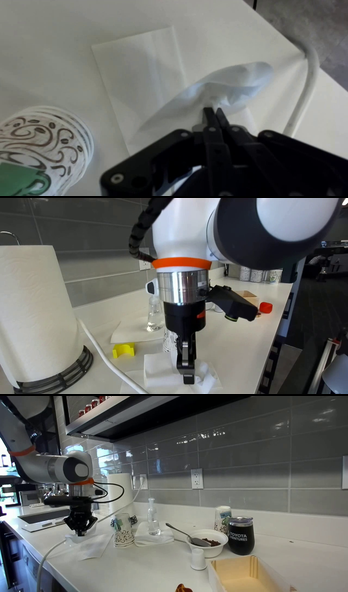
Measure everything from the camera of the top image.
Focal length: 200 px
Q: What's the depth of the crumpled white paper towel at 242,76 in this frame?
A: Depth: 16.6cm.
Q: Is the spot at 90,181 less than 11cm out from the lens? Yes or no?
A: no
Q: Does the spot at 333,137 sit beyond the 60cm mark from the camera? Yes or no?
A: no
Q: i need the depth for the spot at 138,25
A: Somewhere near 18.8cm.
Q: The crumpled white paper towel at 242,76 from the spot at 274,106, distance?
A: Approximately 8.7cm.
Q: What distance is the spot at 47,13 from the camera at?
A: Looks like 17.9cm.
